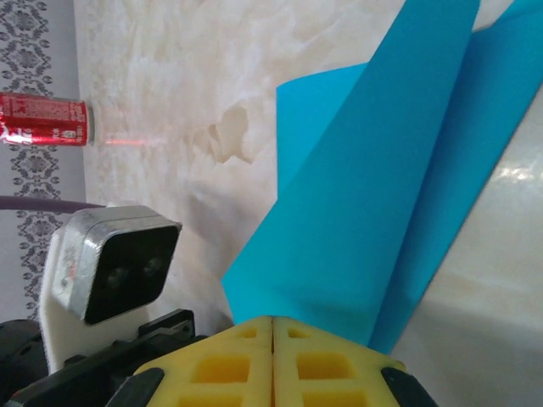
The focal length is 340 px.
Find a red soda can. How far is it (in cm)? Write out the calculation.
Location: (40, 120)
Edges: (45, 144), (46, 97)
Size in pixels = √((46 − 45)² + (144 − 97)²) = 47 px
Physical size ≈ 6.1 cm
Distance from the camera = focal length × physical size / size in pixels = 340 × 6.1 / 47 = 44.1 cm
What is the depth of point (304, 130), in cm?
11.7
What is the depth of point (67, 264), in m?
0.132
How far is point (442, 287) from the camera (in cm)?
8.4
